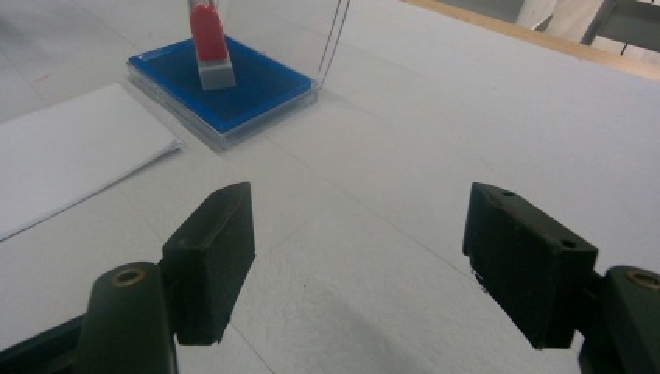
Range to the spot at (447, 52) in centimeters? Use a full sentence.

The estimated depth of the spot at (447, 52) from the camera is 33.5cm.

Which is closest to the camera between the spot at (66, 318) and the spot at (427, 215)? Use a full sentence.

In this photo, of the spot at (66, 318) and the spot at (427, 215), the one closer to the camera is the spot at (66, 318).

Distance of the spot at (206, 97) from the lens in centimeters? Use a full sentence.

The estimated depth of the spot at (206, 97) from the camera is 23.9cm.

